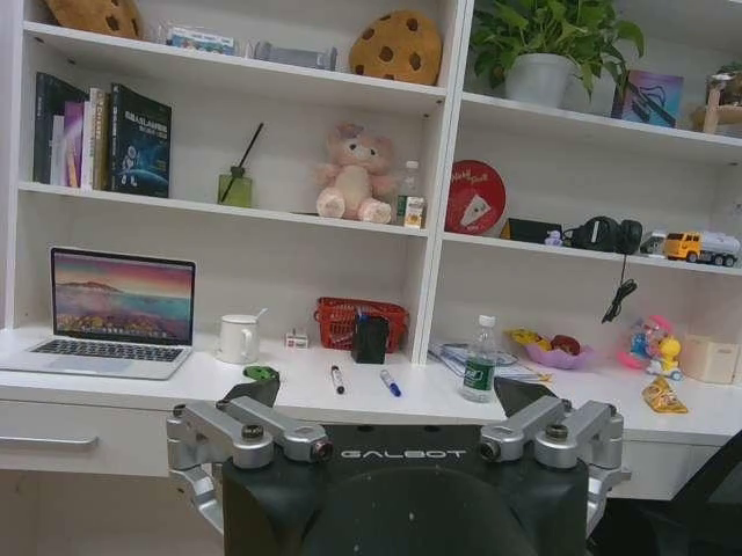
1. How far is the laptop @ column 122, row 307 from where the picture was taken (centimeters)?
around 99.4 centimeters
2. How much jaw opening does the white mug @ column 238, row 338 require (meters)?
around 0.082 meters
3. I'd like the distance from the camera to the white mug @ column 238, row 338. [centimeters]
around 98.3 centimeters
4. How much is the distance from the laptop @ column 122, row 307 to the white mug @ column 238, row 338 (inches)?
around 10.6 inches
